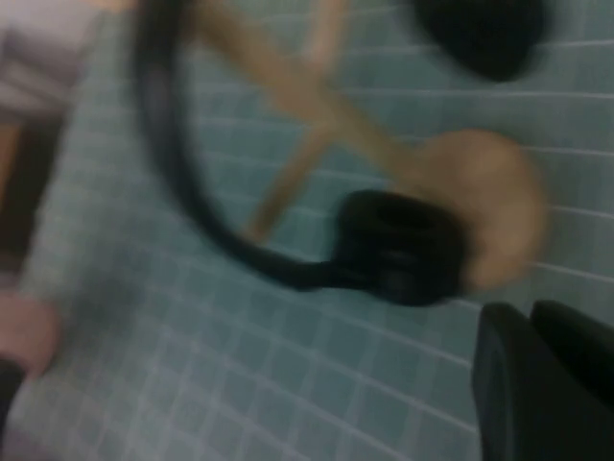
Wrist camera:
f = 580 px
Between the spot at pixel (558, 314) and the spot at pixel (586, 418), the object deeper in the scene is the spot at pixel (558, 314).
Between the spot at pixel (578, 434) and the spot at pixel (511, 339), the object deeper in the scene is the spot at pixel (511, 339).
Between the spot at pixel (596, 351) and the spot at pixel (598, 442), the object deeper in the scene is the spot at pixel (596, 351).
In the real scene, the spot at pixel (511, 339) and the spot at pixel (598, 442) are separated by 31 millimetres, point to point.
A string stretched from the spot at pixel (558, 314) to the spot at pixel (578, 434) would measure 41 millimetres.
Along the camera's viewing axis, the spot at pixel (582, 392) is 81 millimetres out.
The distance of the spot at pixel (596, 351) from the spot at pixel (582, 392) is about 14 millimetres.
